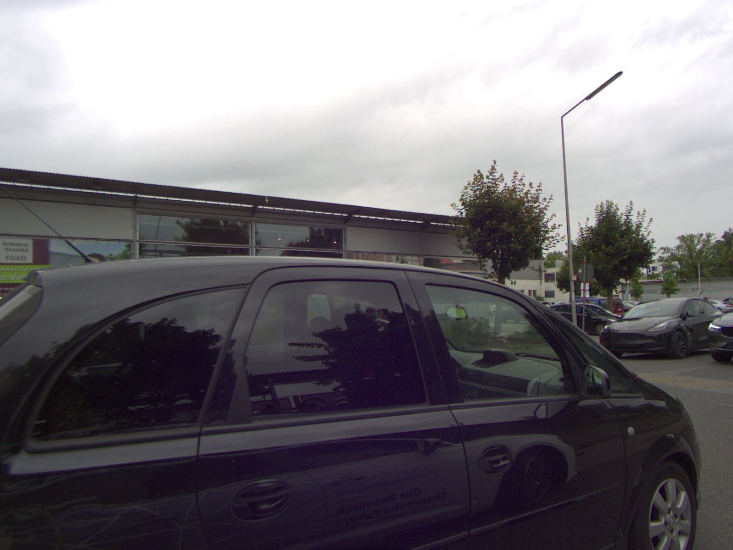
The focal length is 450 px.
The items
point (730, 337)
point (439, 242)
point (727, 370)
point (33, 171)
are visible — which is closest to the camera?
point (727, 370)

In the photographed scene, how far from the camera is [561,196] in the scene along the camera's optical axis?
1702cm

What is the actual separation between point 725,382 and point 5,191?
57.0 feet

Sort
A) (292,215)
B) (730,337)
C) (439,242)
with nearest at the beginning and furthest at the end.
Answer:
(730,337) < (292,215) < (439,242)

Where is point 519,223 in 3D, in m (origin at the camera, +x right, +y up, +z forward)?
(5.75, 1.83, 16.92)

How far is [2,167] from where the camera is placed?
12497mm

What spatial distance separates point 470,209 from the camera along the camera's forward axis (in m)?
17.2

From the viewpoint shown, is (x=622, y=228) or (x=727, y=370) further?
(x=622, y=228)

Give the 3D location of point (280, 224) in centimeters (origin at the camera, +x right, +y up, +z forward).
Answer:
(-381, 213, 1995)

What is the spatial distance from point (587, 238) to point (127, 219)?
70.6 ft

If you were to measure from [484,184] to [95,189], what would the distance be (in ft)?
43.8

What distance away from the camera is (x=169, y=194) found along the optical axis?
14.6 metres

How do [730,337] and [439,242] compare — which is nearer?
[730,337]

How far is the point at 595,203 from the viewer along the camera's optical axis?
79.8 feet

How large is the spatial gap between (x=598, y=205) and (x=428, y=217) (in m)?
10.9

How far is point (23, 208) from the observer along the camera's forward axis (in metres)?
12.9

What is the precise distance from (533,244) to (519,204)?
1.75 meters

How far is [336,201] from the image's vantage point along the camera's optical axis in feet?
54.7

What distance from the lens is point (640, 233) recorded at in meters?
22.7

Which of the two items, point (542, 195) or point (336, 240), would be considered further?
point (336, 240)

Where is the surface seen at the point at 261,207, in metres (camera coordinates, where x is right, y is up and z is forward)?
(-3.77, 2.33, 16.26)

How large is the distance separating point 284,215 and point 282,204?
1.42 ft

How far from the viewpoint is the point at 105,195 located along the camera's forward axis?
13946 millimetres
